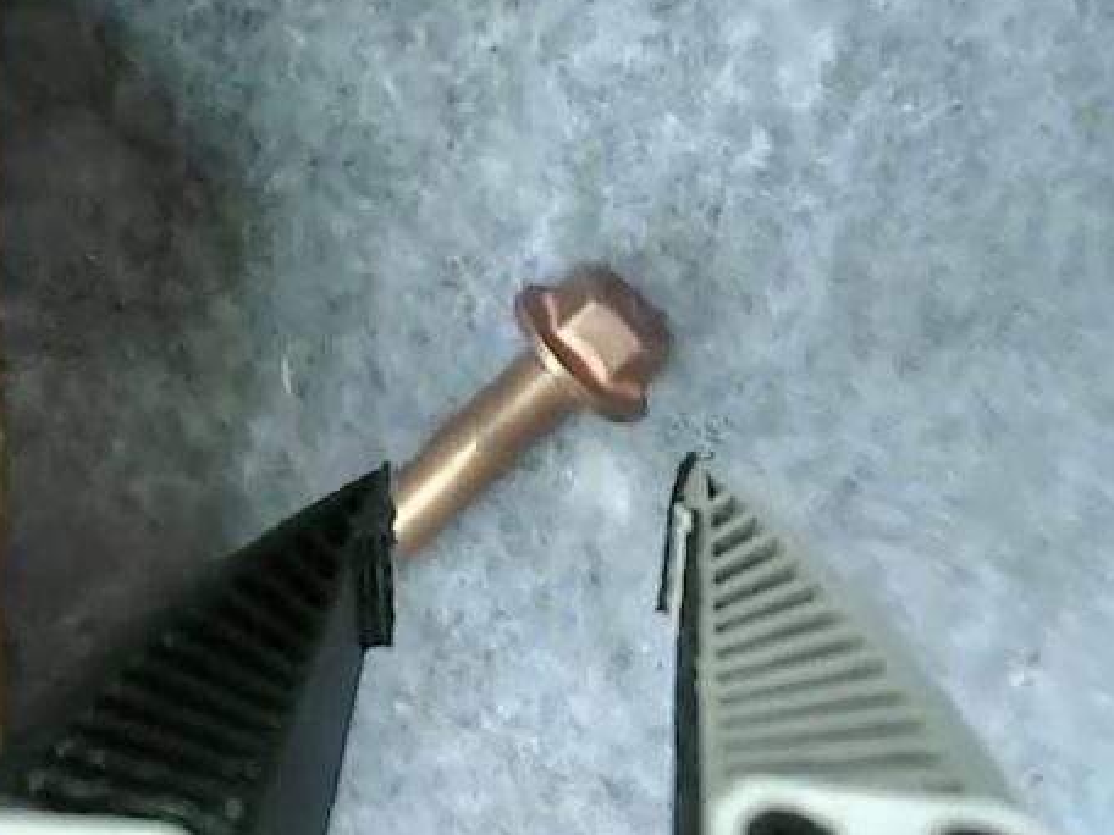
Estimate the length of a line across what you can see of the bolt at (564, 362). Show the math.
Real span ≈ 3.7 cm
Opposite edges: (416, 454), (655, 307)
Span in the image = sqrt((655 - 416)^2 + (454 - 307)^2) = 281 px
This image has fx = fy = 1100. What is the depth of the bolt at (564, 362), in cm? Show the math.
Depth = focal length * real span / span in the image = 1100 * 3.7 / 281 = 14.5 cm
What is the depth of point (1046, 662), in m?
0.164
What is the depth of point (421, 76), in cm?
12.4
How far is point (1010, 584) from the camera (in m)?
0.157
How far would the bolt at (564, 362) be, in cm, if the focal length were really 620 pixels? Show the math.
Depth = focal length * real span / span in the image = 620 * 3.7 / 281 = 8.2 cm
